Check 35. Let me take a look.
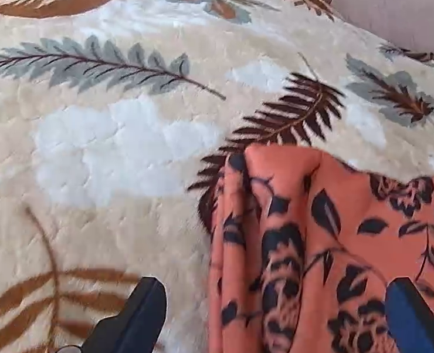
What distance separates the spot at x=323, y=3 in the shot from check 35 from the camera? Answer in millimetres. 481 mm
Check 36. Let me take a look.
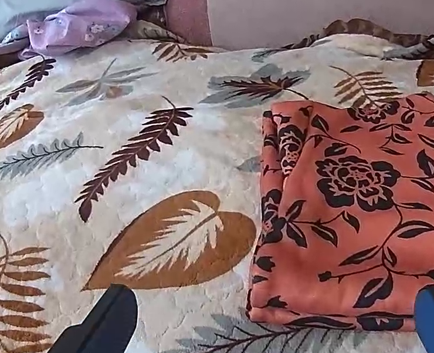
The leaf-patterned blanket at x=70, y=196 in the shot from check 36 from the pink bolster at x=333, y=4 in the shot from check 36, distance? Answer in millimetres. 551 mm
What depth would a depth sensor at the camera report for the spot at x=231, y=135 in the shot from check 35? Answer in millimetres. 269 mm
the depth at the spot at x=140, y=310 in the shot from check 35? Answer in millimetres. 94 mm
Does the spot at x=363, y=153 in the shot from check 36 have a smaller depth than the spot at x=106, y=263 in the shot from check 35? no
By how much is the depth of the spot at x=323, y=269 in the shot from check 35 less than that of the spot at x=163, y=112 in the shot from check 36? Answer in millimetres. 324 mm
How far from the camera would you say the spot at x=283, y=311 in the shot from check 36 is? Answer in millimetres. 237 mm
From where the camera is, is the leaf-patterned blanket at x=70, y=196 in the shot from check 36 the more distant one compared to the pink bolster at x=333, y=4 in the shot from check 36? no
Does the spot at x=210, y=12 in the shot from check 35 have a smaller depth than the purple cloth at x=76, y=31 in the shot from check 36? yes
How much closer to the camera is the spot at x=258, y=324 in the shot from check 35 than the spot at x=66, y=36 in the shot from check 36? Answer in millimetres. 452 mm
